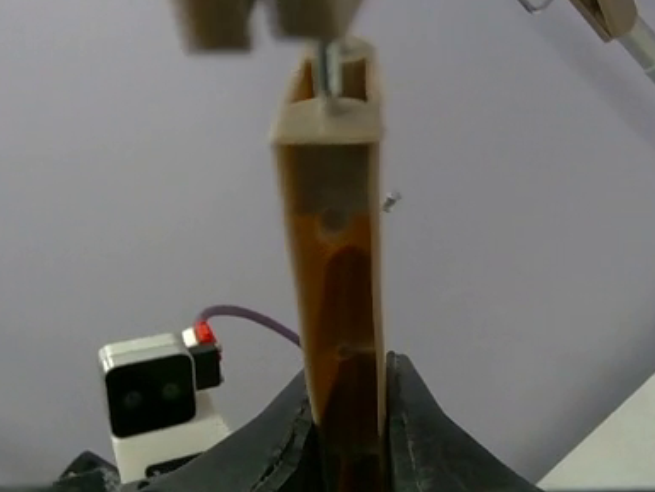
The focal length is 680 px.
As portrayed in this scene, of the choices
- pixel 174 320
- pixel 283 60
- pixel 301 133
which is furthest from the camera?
pixel 174 320

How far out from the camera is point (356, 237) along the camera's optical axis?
0.300 ft

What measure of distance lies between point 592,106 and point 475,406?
32.8 cm

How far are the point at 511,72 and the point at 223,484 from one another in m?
0.61

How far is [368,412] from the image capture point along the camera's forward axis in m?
0.11

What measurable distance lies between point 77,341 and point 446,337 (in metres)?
0.38

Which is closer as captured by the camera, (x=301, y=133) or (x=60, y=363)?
(x=301, y=133)

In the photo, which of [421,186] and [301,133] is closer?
[301,133]

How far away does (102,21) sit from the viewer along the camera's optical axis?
24.73 inches

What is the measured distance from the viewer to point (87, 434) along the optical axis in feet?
2.35

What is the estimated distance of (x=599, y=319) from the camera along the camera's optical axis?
0.68 metres

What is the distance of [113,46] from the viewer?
632 millimetres

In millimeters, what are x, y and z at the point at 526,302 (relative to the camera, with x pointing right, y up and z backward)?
(205, -58, -677)

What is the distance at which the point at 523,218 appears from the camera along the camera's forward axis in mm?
659

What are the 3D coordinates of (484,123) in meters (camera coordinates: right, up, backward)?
(0.150, 0.117, -0.640)

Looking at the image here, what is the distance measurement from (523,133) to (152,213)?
36.5 cm

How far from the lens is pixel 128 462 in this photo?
317mm

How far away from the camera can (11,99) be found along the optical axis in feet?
2.12

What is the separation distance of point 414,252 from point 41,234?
36.2cm

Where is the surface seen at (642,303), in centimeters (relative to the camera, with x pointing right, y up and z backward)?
(32.8, -6.0, -67.3)

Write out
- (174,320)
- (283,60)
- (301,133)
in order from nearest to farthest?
(301,133), (283,60), (174,320)

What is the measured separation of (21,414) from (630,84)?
2.290ft
